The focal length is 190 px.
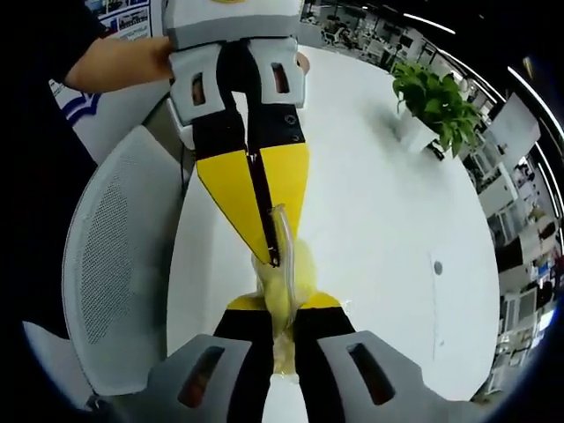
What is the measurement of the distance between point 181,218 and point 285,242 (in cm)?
30.9

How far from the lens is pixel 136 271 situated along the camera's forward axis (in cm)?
21.6

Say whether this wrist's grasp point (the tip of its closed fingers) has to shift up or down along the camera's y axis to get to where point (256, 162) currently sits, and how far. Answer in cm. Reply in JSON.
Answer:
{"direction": "up", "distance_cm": 7.4}

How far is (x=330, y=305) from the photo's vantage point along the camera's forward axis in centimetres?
7.8

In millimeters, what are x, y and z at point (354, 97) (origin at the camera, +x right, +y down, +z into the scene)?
(305, -472, 654)

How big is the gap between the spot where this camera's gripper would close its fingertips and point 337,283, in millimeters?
205

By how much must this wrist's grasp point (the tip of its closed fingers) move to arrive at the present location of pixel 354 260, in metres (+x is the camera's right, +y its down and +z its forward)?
(0.123, 0.044, 0.196)

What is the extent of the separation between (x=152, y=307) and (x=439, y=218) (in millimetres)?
725

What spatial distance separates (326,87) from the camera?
654mm

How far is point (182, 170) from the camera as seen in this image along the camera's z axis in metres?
0.344

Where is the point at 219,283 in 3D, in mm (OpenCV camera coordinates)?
(-103, 123, 273)

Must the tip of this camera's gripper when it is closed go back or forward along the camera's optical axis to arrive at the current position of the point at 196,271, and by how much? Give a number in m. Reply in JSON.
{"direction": "forward", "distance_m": 0.147}

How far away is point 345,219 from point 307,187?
10.4cm

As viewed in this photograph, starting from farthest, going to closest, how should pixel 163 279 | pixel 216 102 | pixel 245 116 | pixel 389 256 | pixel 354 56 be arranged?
pixel 354 56 → pixel 245 116 → pixel 389 256 → pixel 163 279 → pixel 216 102

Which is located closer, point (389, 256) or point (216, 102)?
point (216, 102)

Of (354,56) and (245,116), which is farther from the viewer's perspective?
(354,56)

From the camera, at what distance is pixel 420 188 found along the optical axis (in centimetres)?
45.3

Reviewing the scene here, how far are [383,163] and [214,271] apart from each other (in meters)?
0.499

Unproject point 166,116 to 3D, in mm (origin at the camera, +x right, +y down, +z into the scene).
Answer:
(-1291, -1012, 1596)

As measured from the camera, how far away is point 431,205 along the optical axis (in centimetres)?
42.7

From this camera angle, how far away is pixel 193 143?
0.075 m

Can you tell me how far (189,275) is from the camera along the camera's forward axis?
269mm

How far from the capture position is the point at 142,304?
209mm

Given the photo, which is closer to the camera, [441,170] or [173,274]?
[173,274]

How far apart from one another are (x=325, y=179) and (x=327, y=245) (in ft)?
0.496

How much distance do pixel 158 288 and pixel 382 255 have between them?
43.7 cm

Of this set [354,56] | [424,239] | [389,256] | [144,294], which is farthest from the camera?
[354,56]
